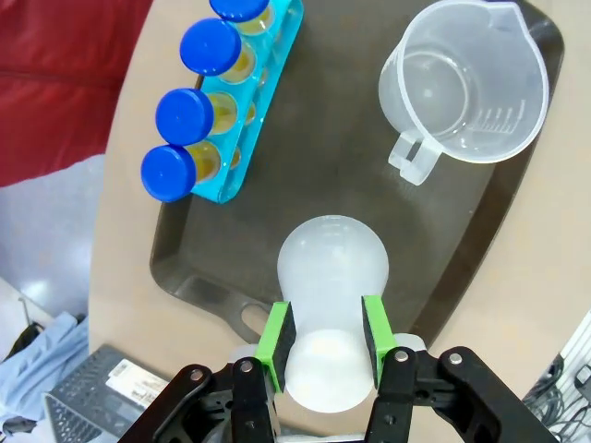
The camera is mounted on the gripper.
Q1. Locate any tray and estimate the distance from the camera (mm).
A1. (184,268), 330 mm

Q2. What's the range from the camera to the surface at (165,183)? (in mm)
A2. I'd estimate 188 mm.

